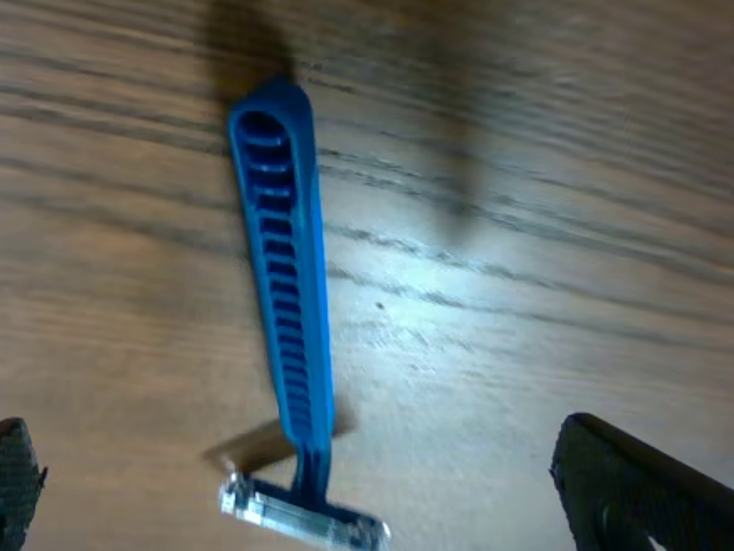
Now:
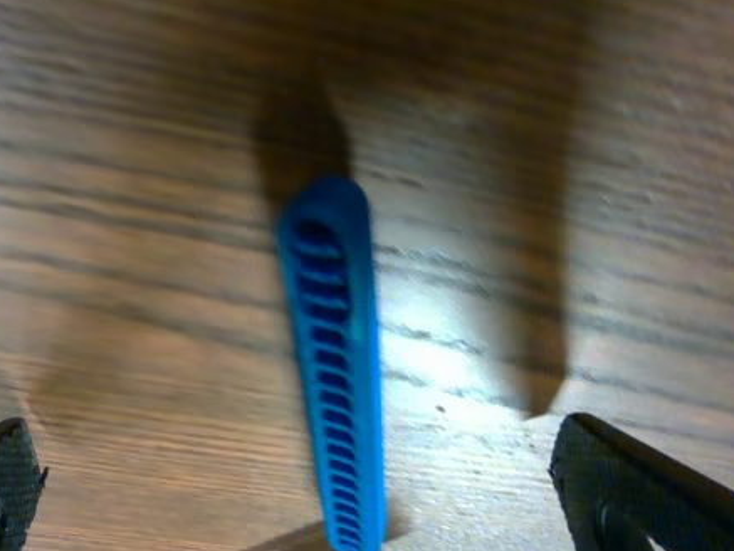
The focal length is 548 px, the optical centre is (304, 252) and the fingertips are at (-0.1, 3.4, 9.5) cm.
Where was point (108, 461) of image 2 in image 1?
[80, 365]
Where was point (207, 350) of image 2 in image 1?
[169, 252]
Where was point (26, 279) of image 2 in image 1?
[0, 183]
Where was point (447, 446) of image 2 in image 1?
[387, 341]
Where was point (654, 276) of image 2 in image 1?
[560, 179]
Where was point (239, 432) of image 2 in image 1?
[200, 333]
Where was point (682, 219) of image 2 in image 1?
[581, 126]
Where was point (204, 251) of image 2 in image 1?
[165, 154]
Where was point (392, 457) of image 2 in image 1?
[338, 354]
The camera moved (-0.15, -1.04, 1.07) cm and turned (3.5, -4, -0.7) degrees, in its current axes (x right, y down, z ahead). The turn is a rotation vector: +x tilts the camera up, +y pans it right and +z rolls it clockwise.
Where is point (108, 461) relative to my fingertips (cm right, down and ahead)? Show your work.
In image 1: (80, 365)
Lens distortion: small
With the camera's turn undone = (80, 365) rotated by (-3.5, 4, 0.7) degrees = (119, 394)
Shift in y = 394 - 461 = -67 px
Pixels from centre = 394 - 252 = 142 px
Depth = (focal length * move down - pixels from centre * move ahead) / shift = (548 * (-1.04) - 142 * 1.07) / (-67) = (-569.92 - 151.94) / (-67) = -721.86 / (-67) = 10.8 cm
Right of the camera = (x - centre x) * depth / focal length = (108 - 304) * 10.8 / 548 = -3.9 cm
Down from the camera = (y - centre y) * depth / focal length = (461 - 252) * 10.8 / 548 = 4.1 cm
Offset = (right, down, depth) - fingertips = (-3.9, 4.1, 10.8) - (-0.1, 3.4, 9.5) = (-3.8, 0.7, 1.3) cm
Between the fingers? maybe
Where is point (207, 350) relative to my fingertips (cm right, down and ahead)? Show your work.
In image 1: (169, 252)
Lens distortion: small
With the camera's turn undone = (169, 252) rotated by (-3.5, 4, 0.7) degrees = (209, 284)
Shift in y = 284 - 350 = -66 px
Pixels from centre = 284 - 252 = 32 px
Depth = (focal length * move down - pixels from centre * move ahead) / shift = (548 * (-1.04) - 32 * 1.07) / (-66) = (-569.92 - 34.24) / (-66) = -604.16 / (-66) = 9.2 cm
Right of the camera = (x - centre x) * depth / focal length = (207 - 304) * 9.2 / 548 = -1.6 cm
Down from the camera = (y - centre y) * depth / focal length = (350 - 252) * 9.2 / 548 = 1.6 cm
Offset = (right, down, depth) - fingertips = (-1.6, 1.6, 9.2) - (-0.1, 3.4, 9.5) = (-1.5, -1.8, -0.3) cm
Between the fingers? maybe
